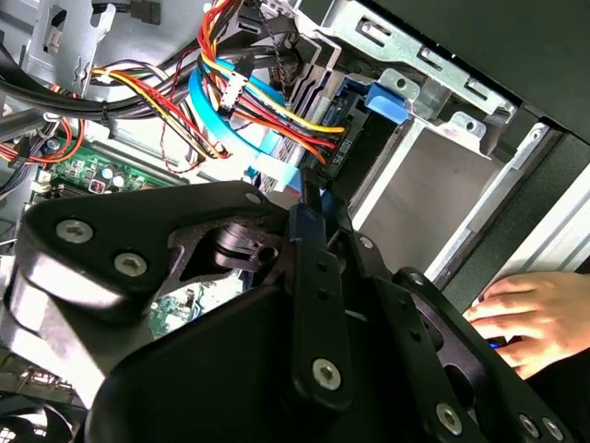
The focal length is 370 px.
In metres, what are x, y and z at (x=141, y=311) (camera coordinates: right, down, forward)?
(-0.030, 0.018, 0.071)

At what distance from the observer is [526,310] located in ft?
1.21

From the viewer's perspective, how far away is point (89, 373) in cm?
6.5

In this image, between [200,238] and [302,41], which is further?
[302,41]

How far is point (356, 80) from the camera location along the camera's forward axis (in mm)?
147

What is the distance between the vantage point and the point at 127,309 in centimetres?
6.8

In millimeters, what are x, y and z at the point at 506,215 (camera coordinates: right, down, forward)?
(90, -2, 154)

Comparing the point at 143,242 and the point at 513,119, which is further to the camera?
the point at 513,119

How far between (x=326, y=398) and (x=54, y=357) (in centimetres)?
5.6

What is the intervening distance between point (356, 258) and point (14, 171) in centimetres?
30.3

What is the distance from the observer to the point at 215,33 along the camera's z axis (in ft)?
0.49

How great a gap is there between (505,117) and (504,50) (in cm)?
2.8

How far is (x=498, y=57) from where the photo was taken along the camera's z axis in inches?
4.97

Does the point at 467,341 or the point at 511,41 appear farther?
the point at 511,41

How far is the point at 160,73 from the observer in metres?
0.25

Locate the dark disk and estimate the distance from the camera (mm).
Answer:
(355, 139), 144 mm

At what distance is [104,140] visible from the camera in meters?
0.28

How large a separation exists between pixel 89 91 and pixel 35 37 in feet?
0.21
